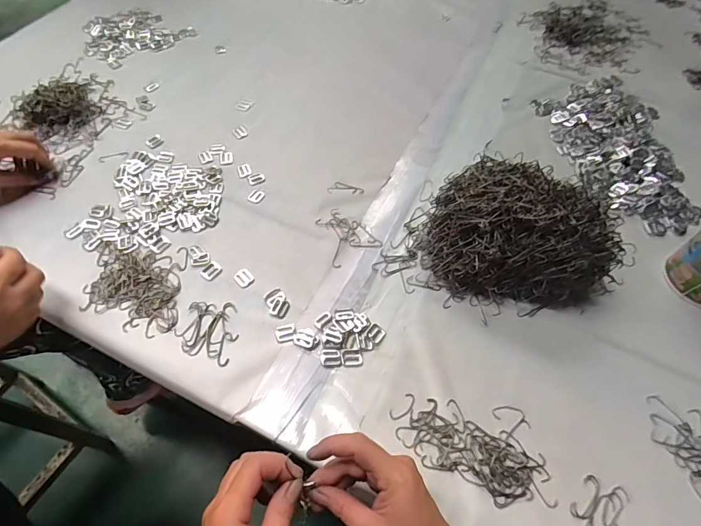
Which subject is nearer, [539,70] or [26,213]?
[26,213]

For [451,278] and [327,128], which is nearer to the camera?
[451,278]

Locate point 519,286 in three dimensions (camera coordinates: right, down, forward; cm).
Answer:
(18.7, 2.7, 48.0)

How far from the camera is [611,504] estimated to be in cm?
40.0

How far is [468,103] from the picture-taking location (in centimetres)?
69.9

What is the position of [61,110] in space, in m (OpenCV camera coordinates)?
(-0.423, -0.224, 0.557)

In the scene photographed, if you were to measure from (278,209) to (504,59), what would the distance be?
528 millimetres

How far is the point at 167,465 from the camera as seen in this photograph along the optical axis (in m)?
1.083

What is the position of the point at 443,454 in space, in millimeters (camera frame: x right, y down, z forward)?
(86, 183, 400)

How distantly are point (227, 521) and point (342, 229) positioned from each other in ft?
1.131

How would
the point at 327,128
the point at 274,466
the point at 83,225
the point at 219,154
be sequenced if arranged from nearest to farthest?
1. the point at 274,466
2. the point at 83,225
3. the point at 219,154
4. the point at 327,128

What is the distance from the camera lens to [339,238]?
1.692 ft

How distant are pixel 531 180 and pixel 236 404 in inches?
15.44

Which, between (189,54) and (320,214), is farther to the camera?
(189,54)

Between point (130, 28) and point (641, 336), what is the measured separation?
2.966 feet

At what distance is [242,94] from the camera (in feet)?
2.121

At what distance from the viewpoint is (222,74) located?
2.183 ft

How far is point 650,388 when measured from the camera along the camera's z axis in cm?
46.6

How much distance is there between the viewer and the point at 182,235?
49.6 cm

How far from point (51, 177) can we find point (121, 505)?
0.898 m

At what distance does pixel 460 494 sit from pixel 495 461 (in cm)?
4.8

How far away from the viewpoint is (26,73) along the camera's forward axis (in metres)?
0.611

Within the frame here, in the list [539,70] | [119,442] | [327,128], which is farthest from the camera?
[119,442]
